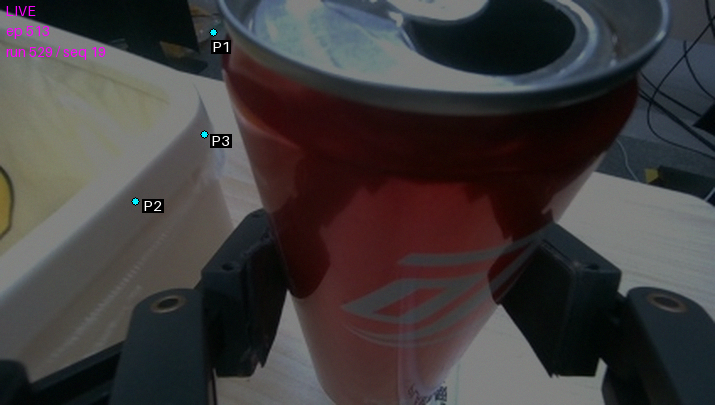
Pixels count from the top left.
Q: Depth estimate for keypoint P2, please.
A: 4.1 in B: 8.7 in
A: A: 4.1 in
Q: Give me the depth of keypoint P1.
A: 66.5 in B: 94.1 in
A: A: 66.5 in
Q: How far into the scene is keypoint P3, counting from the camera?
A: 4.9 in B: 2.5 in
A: A: 4.9 in
